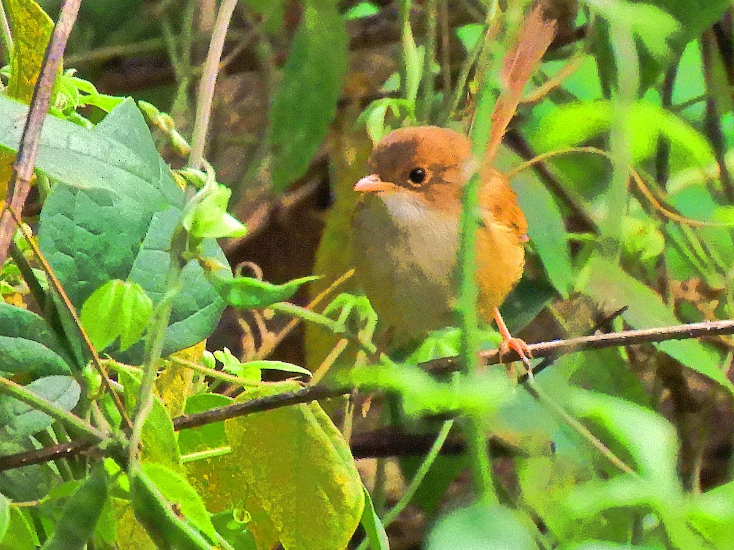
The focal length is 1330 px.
The point at 85,162 and the green leaf at 640,129: which of them is farther from the lens? Use a full sentence.
Answer: Of the point at 85,162 and the green leaf at 640,129, the more remote from the camera is the point at 85,162.
Which sits closer to the camera, the point at 621,378 or the green stalk at 157,343, in this frame? Use a full sentence.
Answer: Of the two, the point at 621,378 and the green stalk at 157,343, the one nearest the camera is the green stalk at 157,343.
Which of the two, the point at 638,230 or the point at 41,333, is further from the camera? Use a full sentence.
Answer: Ranking the point at 638,230 and the point at 41,333 by depth, the farther comes out as the point at 638,230.
Straight-line distance, the green leaf at 640,129 to the green stalk at 157,343 (inches)? Use a full sentence.
Answer: Measured in 3D, the distance from the green leaf at 640,129 to the green stalk at 157,343 is 5.7 inches.
